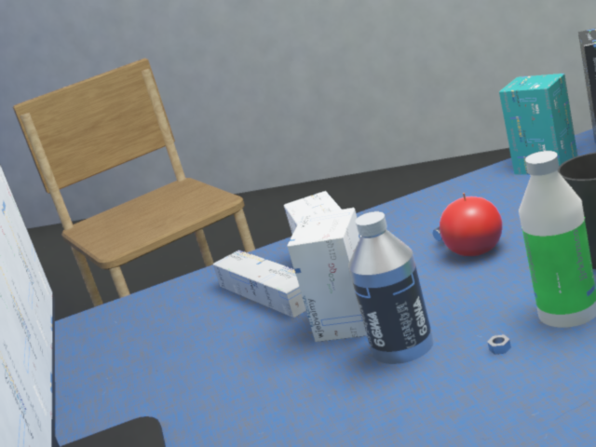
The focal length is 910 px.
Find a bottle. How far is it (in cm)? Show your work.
Position in the image: (388, 293)
Endpoints: (369, 214), (406, 362)
Size in pixels = √((406 - 369)² + (362 - 214)²) = 153 px
Real size ≈ 15.9 cm
Depth = focal length · real size / size in pixels = 910 · 15.9 / 153 = 94.6 cm
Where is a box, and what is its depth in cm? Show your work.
Position in the image: (328, 273)
Endpoints: (319, 214), (339, 338)
Size in pixels = √((339 - 319)² + (338 - 214)²) = 126 px
Real size ≈ 14.2 cm
Depth = focal length · real size / size in pixels = 910 · 14.2 / 126 = 102.6 cm
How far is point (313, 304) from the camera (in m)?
1.01
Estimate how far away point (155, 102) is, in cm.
273.4
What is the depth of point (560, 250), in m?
0.89
